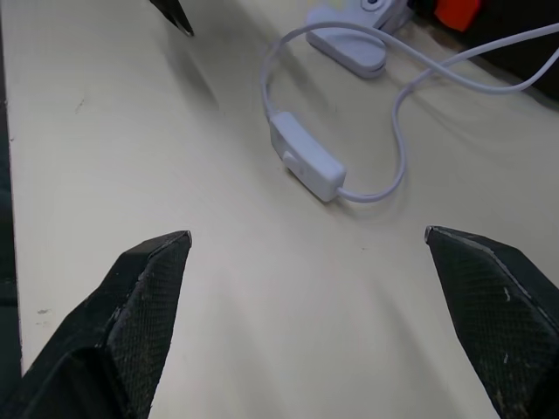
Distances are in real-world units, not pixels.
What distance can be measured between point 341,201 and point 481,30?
19.3cm

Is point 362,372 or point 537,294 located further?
point 362,372

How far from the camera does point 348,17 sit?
263 mm

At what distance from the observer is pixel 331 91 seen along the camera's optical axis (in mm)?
257

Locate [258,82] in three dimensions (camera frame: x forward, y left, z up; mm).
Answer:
(252, 12, 93)

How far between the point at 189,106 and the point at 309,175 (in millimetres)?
101

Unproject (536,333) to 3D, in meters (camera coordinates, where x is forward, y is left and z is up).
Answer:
(0.059, -0.046, -0.022)

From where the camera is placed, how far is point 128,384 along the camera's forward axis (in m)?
0.062

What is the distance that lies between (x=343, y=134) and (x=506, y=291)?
7.18 inches

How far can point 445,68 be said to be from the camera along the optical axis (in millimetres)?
269

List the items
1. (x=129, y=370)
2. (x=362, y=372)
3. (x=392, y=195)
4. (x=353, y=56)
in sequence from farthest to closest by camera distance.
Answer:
(x=353, y=56) → (x=392, y=195) → (x=362, y=372) → (x=129, y=370)

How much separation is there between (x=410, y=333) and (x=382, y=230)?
5.9 centimetres

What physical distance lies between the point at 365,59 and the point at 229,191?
14.8 centimetres

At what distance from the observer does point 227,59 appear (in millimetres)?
260

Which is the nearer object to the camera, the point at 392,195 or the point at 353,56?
the point at 392,195

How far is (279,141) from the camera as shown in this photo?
0.674ft

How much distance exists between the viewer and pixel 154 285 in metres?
0.074

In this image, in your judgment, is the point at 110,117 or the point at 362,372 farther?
the point at 110,117

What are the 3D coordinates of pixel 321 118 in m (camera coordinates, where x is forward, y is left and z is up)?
(0.242, -0.033, 0.064)

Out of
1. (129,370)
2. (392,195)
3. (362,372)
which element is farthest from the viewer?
(392,195)

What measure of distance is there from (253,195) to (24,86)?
0.178m

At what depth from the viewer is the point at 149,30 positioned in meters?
0.267

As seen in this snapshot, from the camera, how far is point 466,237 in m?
0.085
